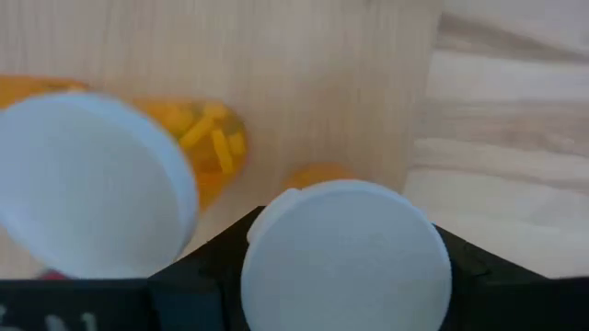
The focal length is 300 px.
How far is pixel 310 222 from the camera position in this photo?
0.200 feet

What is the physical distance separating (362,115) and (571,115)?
0.126m

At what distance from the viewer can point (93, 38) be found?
0.404ft

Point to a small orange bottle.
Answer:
(317, 175)

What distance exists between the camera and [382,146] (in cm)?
12.5

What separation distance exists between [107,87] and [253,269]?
0.372 ft

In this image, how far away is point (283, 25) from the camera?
115mm

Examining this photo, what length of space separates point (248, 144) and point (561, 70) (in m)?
0.166

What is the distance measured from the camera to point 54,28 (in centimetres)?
12.4

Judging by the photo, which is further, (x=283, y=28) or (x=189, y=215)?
(x=283, y=28)

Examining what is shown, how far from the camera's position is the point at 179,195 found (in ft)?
0.192

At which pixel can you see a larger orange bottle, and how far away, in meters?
[92,179], 0.058 meters

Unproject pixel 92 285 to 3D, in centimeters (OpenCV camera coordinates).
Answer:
(-2.4, 1.4, 3.5)

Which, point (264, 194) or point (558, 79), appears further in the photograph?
point (558, 79)

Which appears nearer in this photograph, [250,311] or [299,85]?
[250,311]

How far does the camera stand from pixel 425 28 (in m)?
0.113

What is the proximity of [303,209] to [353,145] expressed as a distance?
0.231 ft

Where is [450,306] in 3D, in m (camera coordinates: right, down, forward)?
(0.035, 0.031, 0.067)

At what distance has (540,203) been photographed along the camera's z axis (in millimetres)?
171
